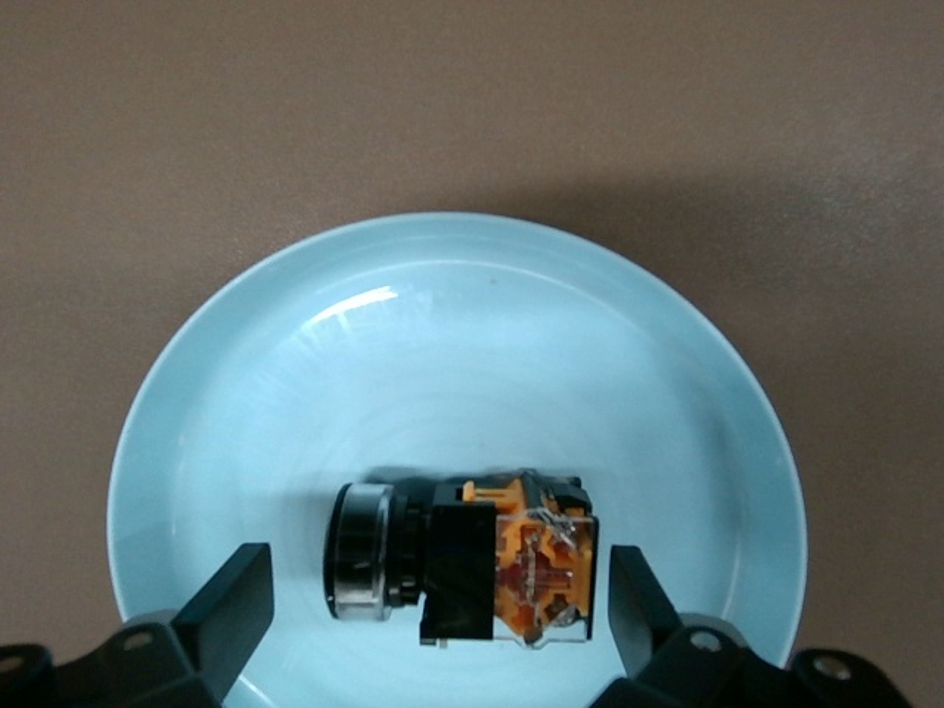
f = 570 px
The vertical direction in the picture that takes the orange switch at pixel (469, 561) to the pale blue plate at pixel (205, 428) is up.
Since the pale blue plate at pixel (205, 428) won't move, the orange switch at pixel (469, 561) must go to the left in the image to meet it.
